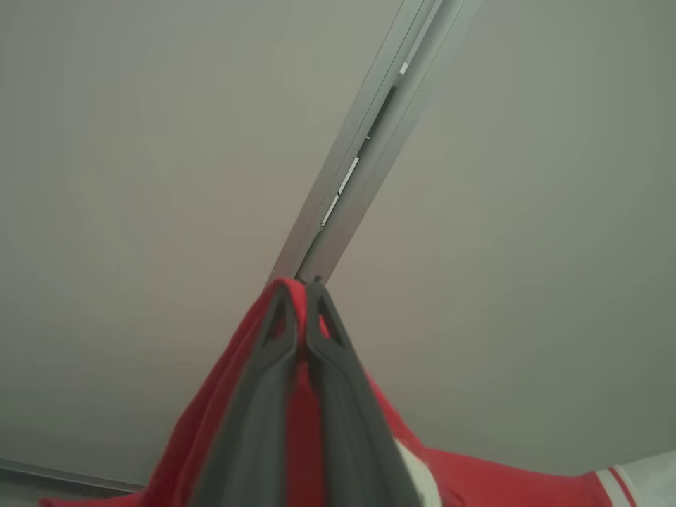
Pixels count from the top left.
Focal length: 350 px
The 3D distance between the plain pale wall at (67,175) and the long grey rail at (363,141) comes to two hundred ninety-one millimetres.
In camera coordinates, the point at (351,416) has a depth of sixty-four millimetres.
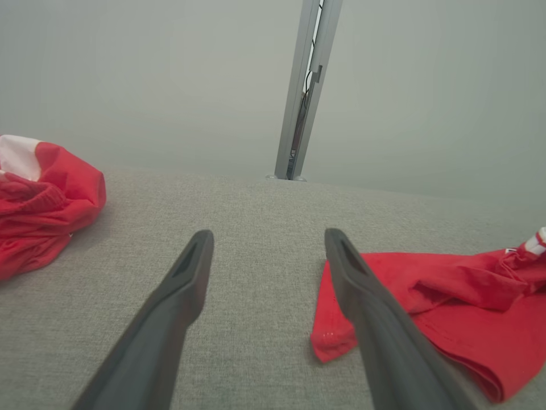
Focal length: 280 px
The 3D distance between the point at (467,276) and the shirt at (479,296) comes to twenty millimetres.
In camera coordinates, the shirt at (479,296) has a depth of two hundred thirteen millimetres.
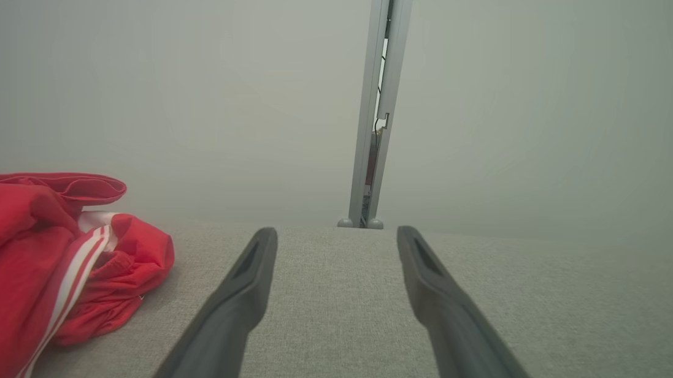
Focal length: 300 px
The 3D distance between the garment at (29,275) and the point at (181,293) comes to one hundred eighteen millimetres.
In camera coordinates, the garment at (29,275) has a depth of one hundred eighty-two millimetres.
